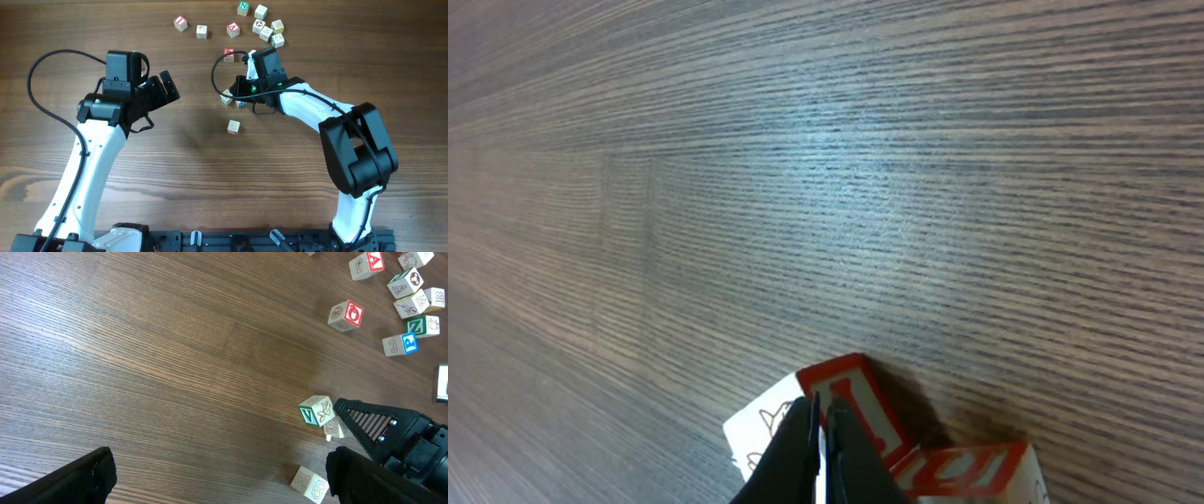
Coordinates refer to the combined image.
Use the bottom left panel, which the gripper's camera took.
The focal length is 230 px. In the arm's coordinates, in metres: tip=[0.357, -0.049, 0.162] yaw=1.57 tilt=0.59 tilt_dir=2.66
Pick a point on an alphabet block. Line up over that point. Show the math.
Alphabet block: pixel (318, 411)
Where the gripper would land: (178, 416)
Gap right in the image ≈ 0.170 m
Gap up in the image ≈ 0.004 m
Image right, in the arm's axes = (cos(yaw), sin(yaw)) = (cos(1.57), sin(1.57)) = (0.001, 1.000)
Image up, in the arm's axes = (-sin(yaw), cos(yaw)) = (-1.000, 0.001)
Move = gap right × image right + gap up × image up = 0.170 × (0.001, 1.000) + 0.004 × (-1.000, 0.001) = (-0.004, 0.170) m
Goal = tip + move = (0.357, -0.049) + (-0.004, 0.170) = (0.353, 0.121) m
Length of the move = √((-0.004)² + 0.170²) = 0.170 m
Lined up already (within 0.02 m)? 0.170 ≥ 0.02, so no
